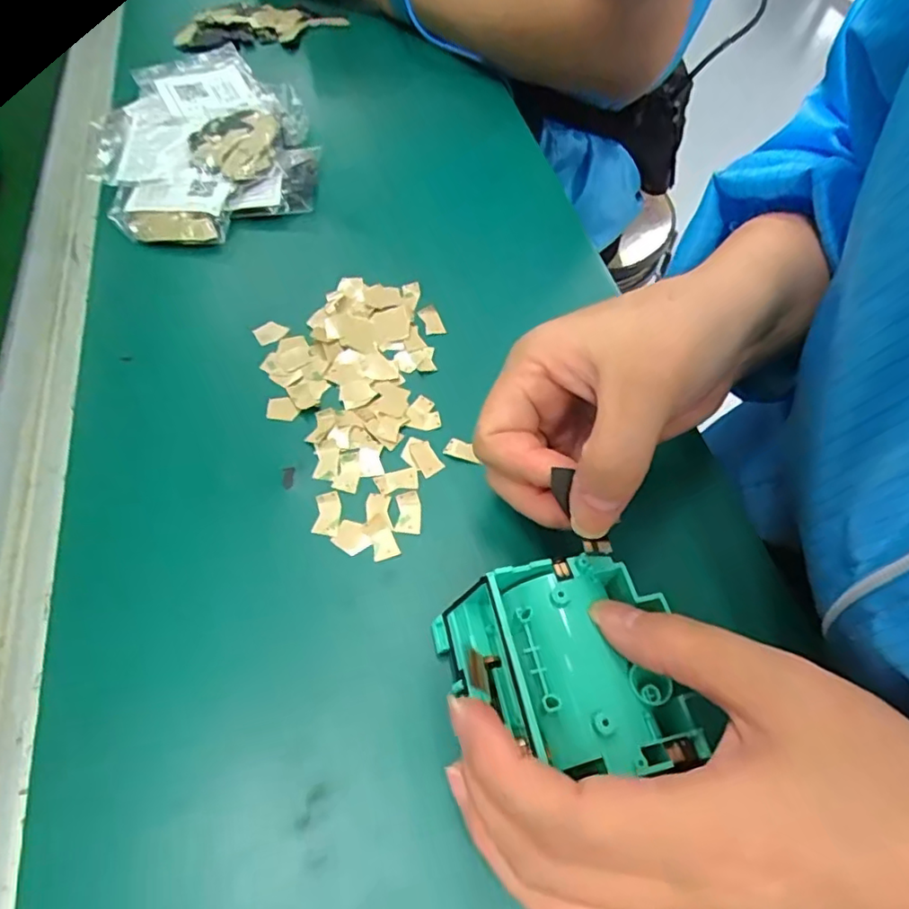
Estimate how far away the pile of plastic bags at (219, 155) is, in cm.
40.1
